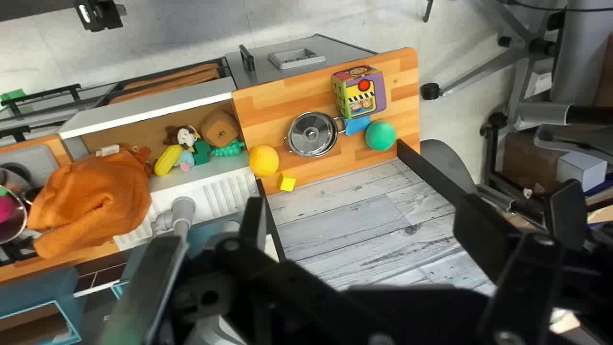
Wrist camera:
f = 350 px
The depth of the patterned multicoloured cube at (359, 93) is 684 mm.
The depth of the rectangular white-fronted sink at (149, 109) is 682 mm.
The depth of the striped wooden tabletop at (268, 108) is 703 mm.
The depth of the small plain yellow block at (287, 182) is 771 mm.
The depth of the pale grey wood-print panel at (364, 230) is 655 mm.
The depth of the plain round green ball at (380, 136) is 741 mm.
